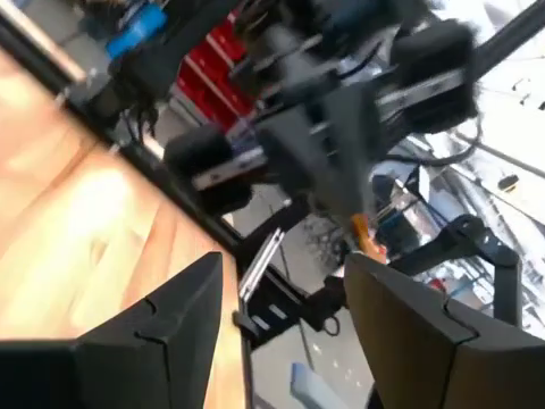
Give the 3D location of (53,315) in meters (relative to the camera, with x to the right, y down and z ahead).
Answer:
(-0.191, 0.097, 0.308)

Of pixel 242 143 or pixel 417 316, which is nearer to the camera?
pixel 417 316

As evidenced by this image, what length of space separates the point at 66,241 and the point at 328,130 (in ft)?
1.061

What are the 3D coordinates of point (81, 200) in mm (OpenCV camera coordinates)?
(-238, -5, 443)

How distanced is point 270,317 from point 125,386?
2.569ft

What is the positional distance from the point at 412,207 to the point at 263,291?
4617mm

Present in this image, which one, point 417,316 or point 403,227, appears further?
point 403,227

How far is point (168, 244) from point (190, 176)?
34.9 cm

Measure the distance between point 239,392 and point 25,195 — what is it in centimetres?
33.8

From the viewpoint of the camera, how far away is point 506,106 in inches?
142.19

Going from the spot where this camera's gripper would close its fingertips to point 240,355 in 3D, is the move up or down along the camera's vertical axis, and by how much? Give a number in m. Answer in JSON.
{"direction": "down", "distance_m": 0.193}

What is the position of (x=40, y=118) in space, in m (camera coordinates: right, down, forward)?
(-0.319, -0.118, 0.485)

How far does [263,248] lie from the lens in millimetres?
695

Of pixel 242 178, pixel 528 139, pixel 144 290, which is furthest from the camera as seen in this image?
pixel 528 139

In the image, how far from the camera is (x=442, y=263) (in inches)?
29.23

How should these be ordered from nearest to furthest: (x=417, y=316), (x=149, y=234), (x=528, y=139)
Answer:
1. (x=417, y=316)
2. (x=149, y=234)
3. (x=528, y=139)

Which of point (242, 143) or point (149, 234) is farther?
point (149, 234)

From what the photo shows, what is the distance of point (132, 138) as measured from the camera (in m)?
0.627

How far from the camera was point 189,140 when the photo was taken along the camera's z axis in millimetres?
226

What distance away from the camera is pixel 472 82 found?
0.706 ft

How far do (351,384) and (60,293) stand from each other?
357.6 centimetres

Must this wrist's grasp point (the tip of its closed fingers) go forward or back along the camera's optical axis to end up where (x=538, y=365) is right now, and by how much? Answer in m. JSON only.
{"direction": "back", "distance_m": 0.066}

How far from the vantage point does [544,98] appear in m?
3.213

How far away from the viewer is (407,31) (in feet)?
0.687

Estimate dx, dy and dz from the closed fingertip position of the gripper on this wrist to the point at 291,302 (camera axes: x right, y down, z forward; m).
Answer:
(0.035, 0.193, 0.687)

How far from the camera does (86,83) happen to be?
595mm

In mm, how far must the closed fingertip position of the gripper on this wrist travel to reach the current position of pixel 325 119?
100
